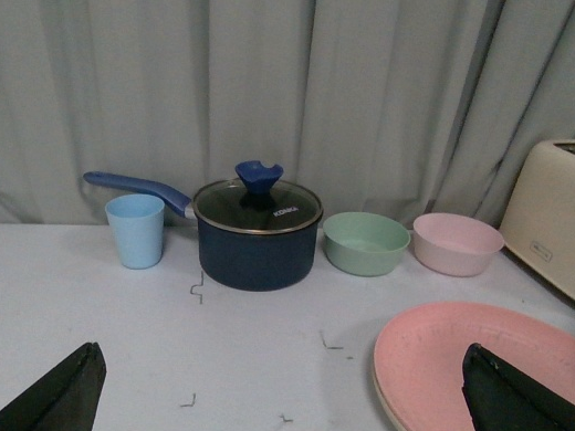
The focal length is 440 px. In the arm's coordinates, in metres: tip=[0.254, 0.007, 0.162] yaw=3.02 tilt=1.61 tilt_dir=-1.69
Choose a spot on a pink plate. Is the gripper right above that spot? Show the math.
Pink plate: pixel (422, 346)
Spot straight below the gripper: below the picture
Error right in the picture ≈ 0.197 m
Error up in the picture ≈ 0.283 m
Picture right, in the arm's axes = (cos(yaw), sin(yaw)) = (cos(3.02), sin(3.02)) = (-0.993, 0.121)
Picture up, in the arm's axes = (-sin(yaw), cos(yaw)) = (-0.121, -0.993)
Move = error right × picture right + error up × picture up = 0.197 × (-0.993, 0.121) + 0.283 × (-0.121, -0.993) = (-0.230, -0.257) m
Goal = tip + move = (0.254, 0.007) + (-0.230, -0.257) = (0.024, -0.250) m
Length of the move = √((-0.230)² + (-0.257)²) = 0.345 m
Lined up (within 0.02 m)? 0.345 ≥ 0.02, so no
